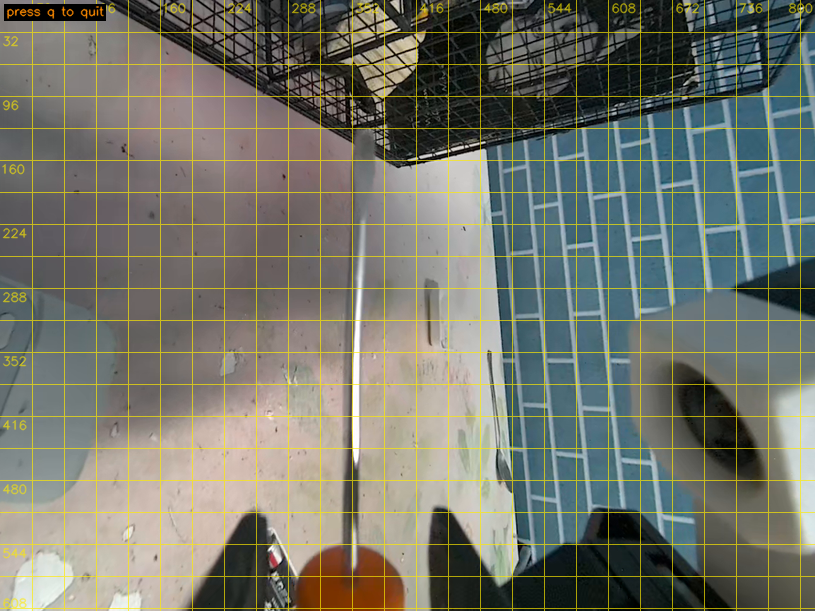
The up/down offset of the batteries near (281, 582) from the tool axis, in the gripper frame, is 0.160 m down.
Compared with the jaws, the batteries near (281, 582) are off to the left.
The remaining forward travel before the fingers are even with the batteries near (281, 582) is 0.087 m.
